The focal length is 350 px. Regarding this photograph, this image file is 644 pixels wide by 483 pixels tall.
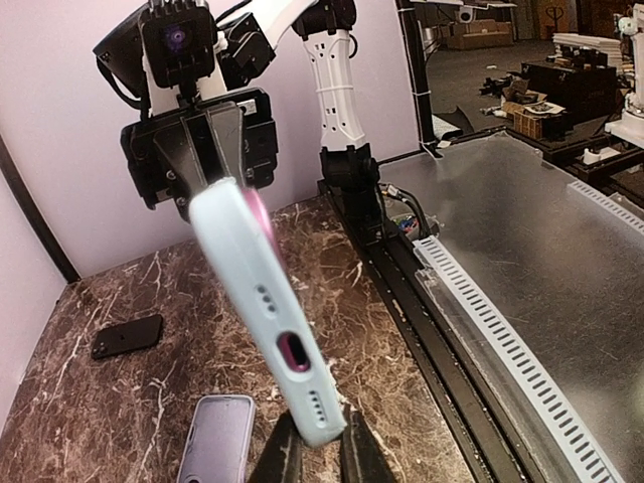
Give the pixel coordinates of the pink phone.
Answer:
[258, 213]

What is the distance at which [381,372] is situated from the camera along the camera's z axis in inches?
14.57

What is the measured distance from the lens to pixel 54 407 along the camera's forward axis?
1.356 ft

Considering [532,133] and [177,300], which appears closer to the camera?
[177,300]

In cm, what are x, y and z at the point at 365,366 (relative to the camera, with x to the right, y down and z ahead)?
(6.1, 14.5, 38.4)

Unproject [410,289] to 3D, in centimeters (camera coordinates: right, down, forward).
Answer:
(13.7, 6.7, 47.8)

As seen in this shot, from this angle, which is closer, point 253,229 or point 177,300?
point 253,229

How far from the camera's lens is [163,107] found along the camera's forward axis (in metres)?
0.195

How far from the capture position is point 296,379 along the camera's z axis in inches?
2.86

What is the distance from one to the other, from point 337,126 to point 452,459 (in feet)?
1.557

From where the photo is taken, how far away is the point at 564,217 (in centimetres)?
48.8

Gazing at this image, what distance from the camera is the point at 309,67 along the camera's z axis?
67.8 cm

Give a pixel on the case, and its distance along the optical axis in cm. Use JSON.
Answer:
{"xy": [267, 303], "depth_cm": 6.8}

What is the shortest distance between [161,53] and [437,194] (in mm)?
596

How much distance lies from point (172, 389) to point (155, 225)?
49.9 centimetres

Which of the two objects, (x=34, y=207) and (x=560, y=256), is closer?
(x=560, y=256)

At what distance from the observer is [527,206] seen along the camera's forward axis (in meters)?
0.542

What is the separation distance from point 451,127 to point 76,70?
2.883m

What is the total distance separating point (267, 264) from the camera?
67 mm
